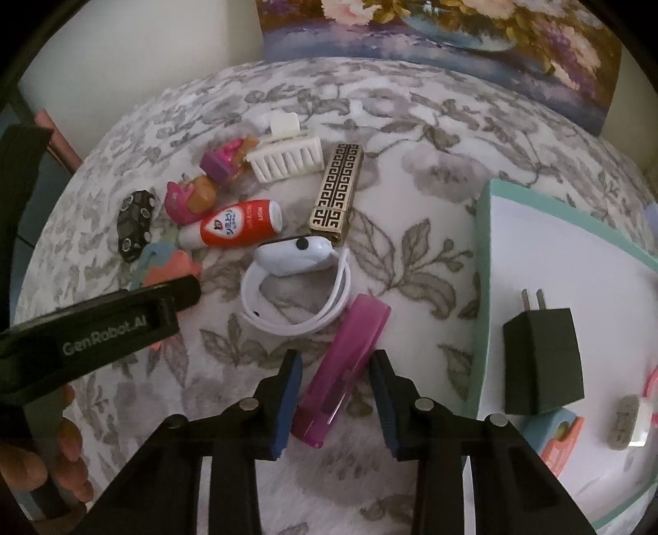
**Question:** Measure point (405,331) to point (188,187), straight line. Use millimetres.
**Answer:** 167 mm.

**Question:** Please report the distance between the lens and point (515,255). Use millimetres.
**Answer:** 130 mm.

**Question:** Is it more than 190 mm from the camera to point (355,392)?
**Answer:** No.

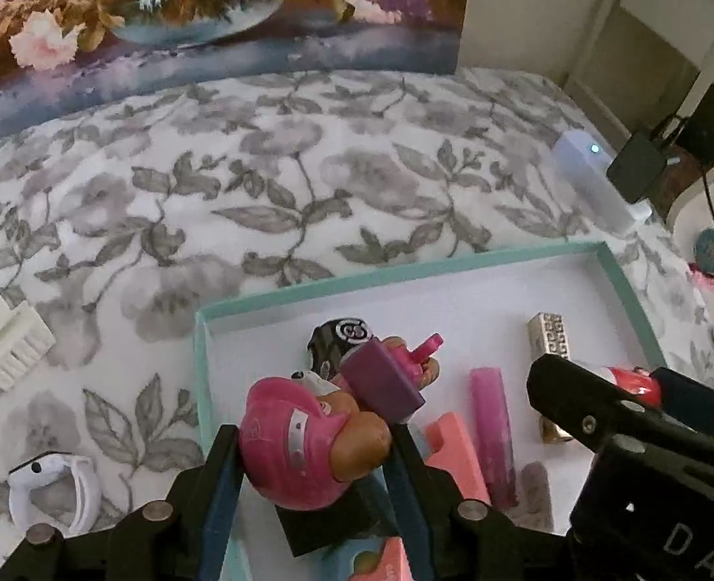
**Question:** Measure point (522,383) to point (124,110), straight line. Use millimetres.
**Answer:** 419 mm.

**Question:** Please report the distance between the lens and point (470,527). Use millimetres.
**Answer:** 67 mm.

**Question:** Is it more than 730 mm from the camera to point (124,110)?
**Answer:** No.

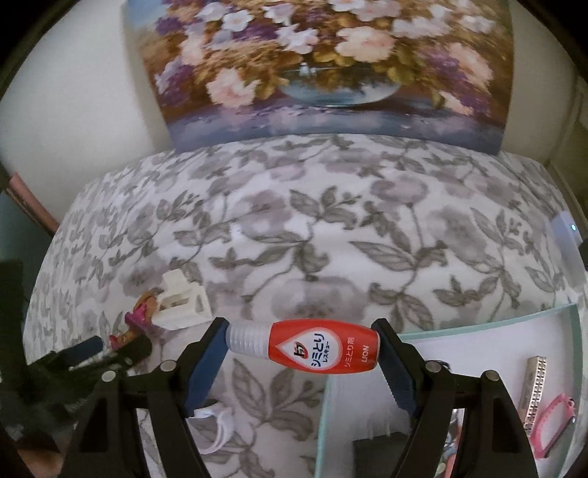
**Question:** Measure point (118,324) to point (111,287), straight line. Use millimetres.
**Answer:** 53 mm.

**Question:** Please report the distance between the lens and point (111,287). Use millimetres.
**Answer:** 222 mm.

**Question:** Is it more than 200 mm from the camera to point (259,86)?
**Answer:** Yes.

